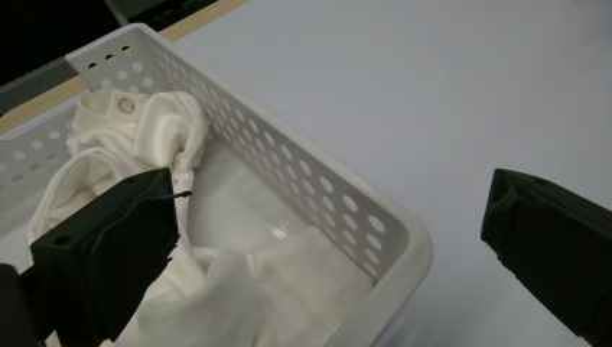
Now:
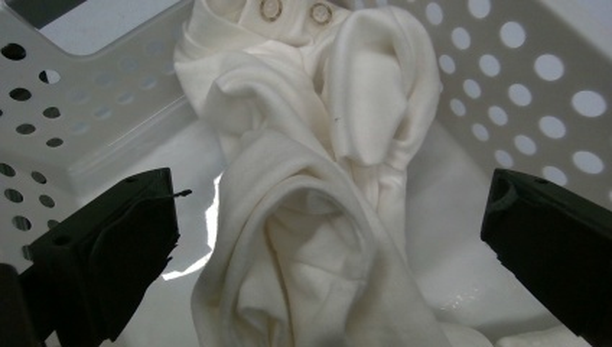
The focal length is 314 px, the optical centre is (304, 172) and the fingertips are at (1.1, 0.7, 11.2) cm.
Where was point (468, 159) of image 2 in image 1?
[245, 166]
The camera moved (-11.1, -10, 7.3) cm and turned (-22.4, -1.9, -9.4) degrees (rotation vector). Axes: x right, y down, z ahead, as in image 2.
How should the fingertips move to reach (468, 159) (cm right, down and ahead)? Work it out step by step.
Same point in image 1: (245, 166)
Lens distortion: small
Corrected for the turn = (245, 166) rotated by (22.4, 1.9, 9.4) degrees = (263, 26)
Disparity in x = 263 - 468 = -205 px
Pixels from centre = 263 - 304 = -41 px
Depth = (focal length * move right - pixels from centre * move ahead) / disparity = (314 * (-11.1) - (-41) * 7.3) / (-205) = (-3485.4 - (-299.3)) / (-205) = -3186.1 / (-205) = 15.5 cm
Right of the camera = (x - centre x) * depth / focal length = (468 - 304) * 15.5 / 314 = 8.1 cm
Down from the camera = (y - centre y) * depth / focal length = (159 - 172) * 15.5 / 314 = -0.6 cm
From the fingertips = (right, down, depth) - fingertips = (8.1, -0.6, 15.5) - (1.1, 0.7, 11.2) = (7.0, -1.3, 4.3) cm
Between the fingers? no
